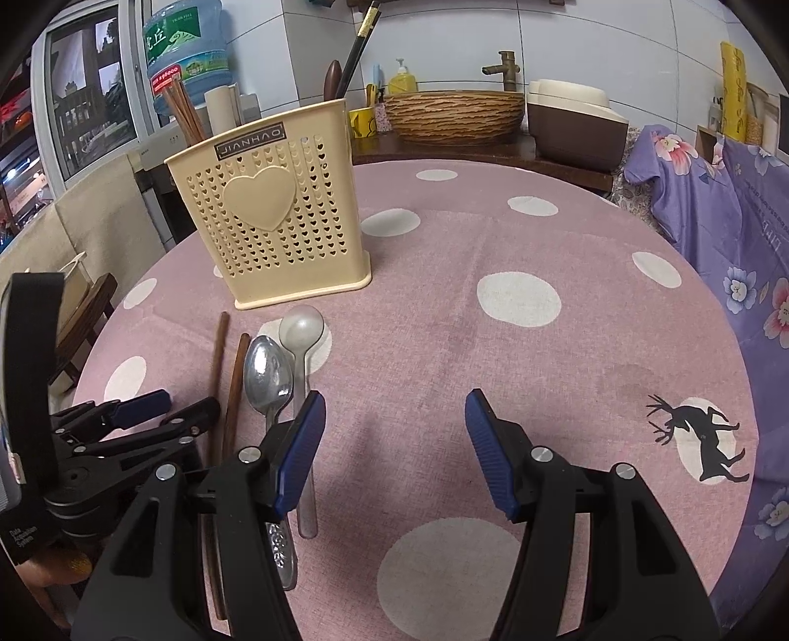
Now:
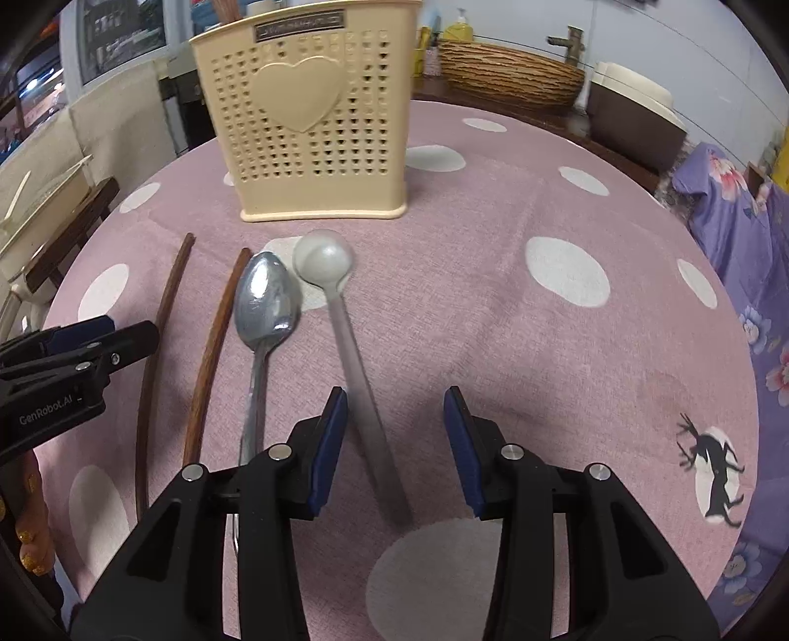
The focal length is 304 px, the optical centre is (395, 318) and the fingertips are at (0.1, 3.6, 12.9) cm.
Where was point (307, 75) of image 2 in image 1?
[266, 184]
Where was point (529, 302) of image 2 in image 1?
[483, 336]
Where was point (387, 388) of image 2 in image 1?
[372, 427]
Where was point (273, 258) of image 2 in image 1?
[268, 340]
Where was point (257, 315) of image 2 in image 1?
[263, 386]
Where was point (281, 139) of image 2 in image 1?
[256, 238]
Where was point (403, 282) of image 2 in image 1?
[375, 342]
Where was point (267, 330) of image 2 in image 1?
[273, 397]
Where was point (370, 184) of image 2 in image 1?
[336, 263]
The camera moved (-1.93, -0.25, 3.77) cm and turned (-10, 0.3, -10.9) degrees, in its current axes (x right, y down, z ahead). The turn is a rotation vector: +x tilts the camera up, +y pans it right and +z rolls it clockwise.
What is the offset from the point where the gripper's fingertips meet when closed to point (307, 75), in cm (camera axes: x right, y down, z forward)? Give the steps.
Same point in image 1: (266, 184)
Lens distortion: too large to triangulate
Depth by eye ~ 12.6 cm
Right of the camera ~ -4.9 cm
Down from the camera ~ -13.8 cm
From the fingertips = (right, down, depth) - fingertips = (-4.9, -13.8, 12.6) - (0.1, 3.6, 12.9) = (-5.0, -17.4, -0.3) cm
Is that point where the fingertips would close? no
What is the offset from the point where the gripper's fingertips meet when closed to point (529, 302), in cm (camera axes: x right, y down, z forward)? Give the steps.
Same point in image 1: (483, 336)
Lens distortion: too large to triangulate
Depth by eye ~ 16.7 cm
Right of the camera ~ 8.0 cm
Down from the camera ~ -0.9 cm
From the fingertips = (right, down, depth) - fingertips = (8.0, -0.9, 16.7) - (0.1, 3.6, 12.9) = (7.9, -4.5, 3.8) cm
Is that point where the fingertips would close? no
